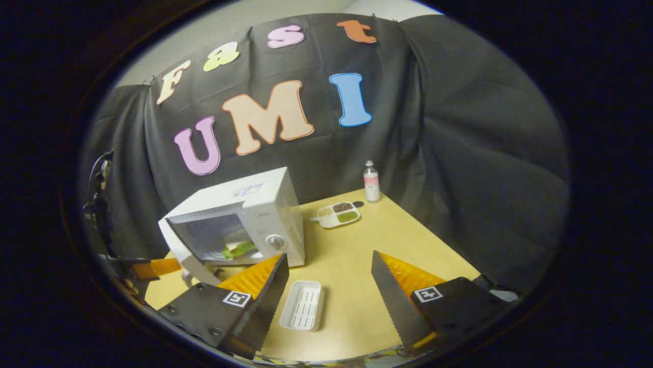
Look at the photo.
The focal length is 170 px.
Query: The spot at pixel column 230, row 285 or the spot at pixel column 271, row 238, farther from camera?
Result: Comparing the spot at pixel column 271, row 238 and the spot at pixel column 230, row 285, the more distant object is the spot at pixel column 271, row 238.
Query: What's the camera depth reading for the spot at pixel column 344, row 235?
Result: The spot at pixel column 344, row 235 has a depth from the camera of 52.0 centimetres.
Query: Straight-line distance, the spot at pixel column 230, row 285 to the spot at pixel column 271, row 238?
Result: Measured point to point, the spot at pixel column 230, row 285 and the spot at pixel column 271, row 238 are 29.1 centimetres apart.
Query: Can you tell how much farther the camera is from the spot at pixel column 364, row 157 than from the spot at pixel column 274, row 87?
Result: The depth of the spot at pixel column 364, row 157 exceeds that of the spot at pixel column 274, row 87 by 19.6 centimetres.
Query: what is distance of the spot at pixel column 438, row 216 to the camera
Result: The spot at pixel column 438, row 216 sits 79.2 centimetres from the camera.
